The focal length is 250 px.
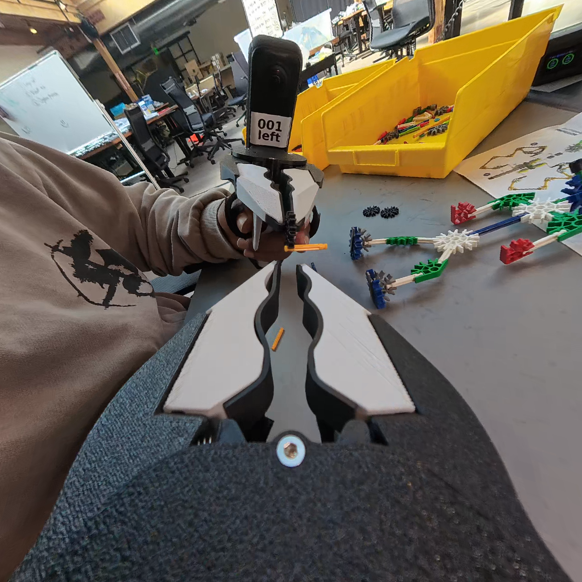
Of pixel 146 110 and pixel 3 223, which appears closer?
pixel 3 223

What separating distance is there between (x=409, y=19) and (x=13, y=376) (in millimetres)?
4254

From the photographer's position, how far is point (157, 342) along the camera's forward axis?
27.7 centimetres

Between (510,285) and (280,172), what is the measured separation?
0.728 feet

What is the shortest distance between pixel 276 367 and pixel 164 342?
0.542 ft

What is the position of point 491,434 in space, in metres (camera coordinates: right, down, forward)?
(0.121, 0.087, 0.150)

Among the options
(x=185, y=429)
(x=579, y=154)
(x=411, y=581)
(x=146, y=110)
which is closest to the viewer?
(x=411, y=581)

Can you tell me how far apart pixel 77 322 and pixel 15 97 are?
138.64 inches

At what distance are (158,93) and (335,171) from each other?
516.7cm

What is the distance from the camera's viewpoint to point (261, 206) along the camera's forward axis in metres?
0.160

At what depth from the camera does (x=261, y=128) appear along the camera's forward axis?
0.807 ft

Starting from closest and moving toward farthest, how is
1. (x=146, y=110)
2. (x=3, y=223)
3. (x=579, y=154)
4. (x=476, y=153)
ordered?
(x=3, y=223), (x=579, y=154), (x=476, y=153), (x=146, y=110)

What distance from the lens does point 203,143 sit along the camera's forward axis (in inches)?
177.34

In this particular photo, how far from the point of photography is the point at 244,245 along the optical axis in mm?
262

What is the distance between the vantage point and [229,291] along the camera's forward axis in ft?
1.119

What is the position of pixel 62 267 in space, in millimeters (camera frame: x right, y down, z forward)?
(-232, -23, 250)

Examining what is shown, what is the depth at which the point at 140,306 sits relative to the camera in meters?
0.289

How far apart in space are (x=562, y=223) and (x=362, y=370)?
259 mm

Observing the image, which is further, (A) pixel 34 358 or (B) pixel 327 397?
(A) pixel 34 358

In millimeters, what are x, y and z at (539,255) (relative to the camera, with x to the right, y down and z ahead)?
(218, -31, 219)

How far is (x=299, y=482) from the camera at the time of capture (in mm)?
47

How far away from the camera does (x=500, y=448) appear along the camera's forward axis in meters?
0.145

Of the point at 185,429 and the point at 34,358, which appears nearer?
the point at 185,429
